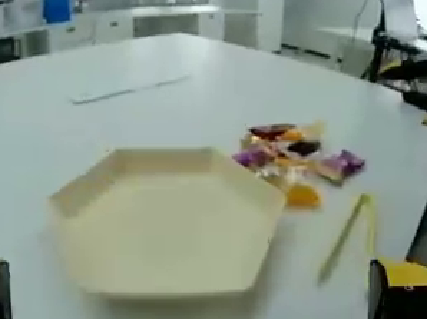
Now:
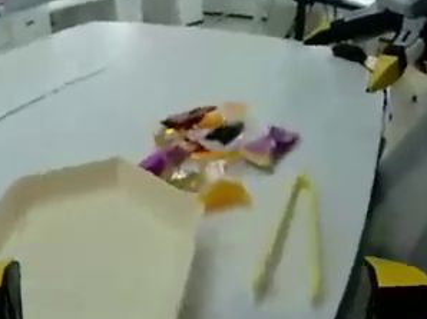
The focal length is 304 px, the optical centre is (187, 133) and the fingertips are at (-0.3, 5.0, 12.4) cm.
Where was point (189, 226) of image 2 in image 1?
[273, 211]
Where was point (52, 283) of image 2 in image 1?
[137, 240]
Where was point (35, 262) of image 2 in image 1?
[122, 221]
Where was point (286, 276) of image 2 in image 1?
[342, 272]
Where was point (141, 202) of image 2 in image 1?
[229, 187]
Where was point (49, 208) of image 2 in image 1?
[142, 179]
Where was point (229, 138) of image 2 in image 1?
[308, 152]
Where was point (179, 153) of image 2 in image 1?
[263, 157]
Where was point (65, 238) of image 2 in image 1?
[154, 206]
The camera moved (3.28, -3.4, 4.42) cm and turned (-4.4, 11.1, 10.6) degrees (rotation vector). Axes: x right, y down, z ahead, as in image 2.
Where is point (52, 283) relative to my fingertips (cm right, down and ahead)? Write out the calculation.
Match in image 1: (137, 240)
Lens distortion: too large to triangulate
Depth by eye: about 20.8 cm
Right of the camera: about -11.1 cm
Down from the camera: about 12.3 cm
From the fingertips = (right, down, depth) - fingertips = (-11.1, 12.3, 20.8) - (-0.3, 5.0, 12.4) = (-10.8, 7.3, 8.4) cm
Between the fingers? no
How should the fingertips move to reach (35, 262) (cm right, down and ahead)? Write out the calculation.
Match in image 1: (122, 221)
Lens distortion: too large to triangulate
Depth by eye: about 22.5 cm
Right of the camera: about -13.4 cm
Down from the camera: about 11.3 cm
From the fingertips = (right, down, depth) - fingertips = (-13.4, 11.3, 22.5) - (-0.3, 5.0, 12.4) = (-13.1, 6.3, 10.1) cm
Between the fingers? no
